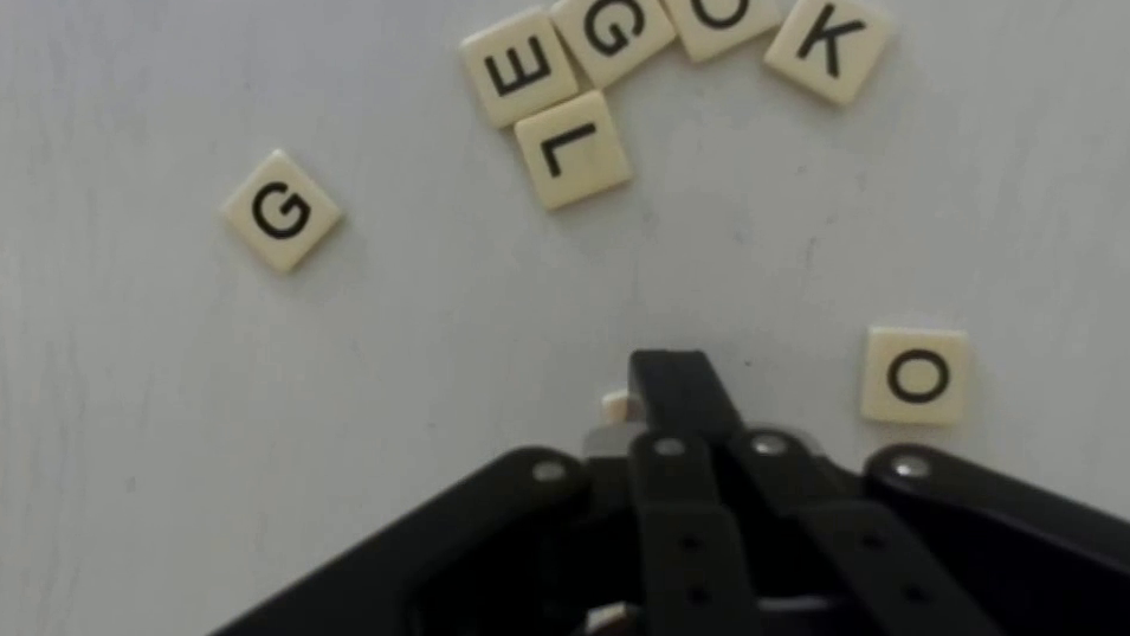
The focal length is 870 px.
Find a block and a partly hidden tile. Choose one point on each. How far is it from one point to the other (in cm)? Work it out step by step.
Block: at (837, 31), depth ~ 16.3 cm
Partly hidden tile: at (611, 19), depth ~ 16.5 cm
Difference in the image plane ~ 4.2 cm
Depth difference = 16.5 - 16.3 = 0.2 cm
Distance = sqrt(difference in the image plane**2 + depth difference**2) = sqrt(4.2**2 + 0.2**2) = 4.2 cm
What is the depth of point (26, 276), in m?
0.18
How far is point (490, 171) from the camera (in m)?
0.17
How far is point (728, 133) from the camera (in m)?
0.17
